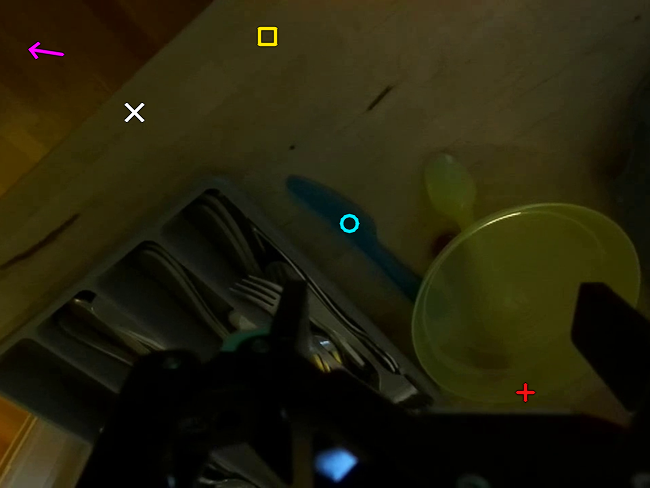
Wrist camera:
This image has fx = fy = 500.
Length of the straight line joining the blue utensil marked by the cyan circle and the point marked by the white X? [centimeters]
16.2 centimeters
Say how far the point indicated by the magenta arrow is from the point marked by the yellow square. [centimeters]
112.6 centimeters
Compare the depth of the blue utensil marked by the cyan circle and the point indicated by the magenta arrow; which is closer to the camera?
The blue utensil marked by the cyan circle
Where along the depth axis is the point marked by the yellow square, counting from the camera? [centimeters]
30.2 centimeters
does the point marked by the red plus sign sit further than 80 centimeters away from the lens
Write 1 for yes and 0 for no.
0
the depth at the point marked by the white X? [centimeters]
32.6 centimeters
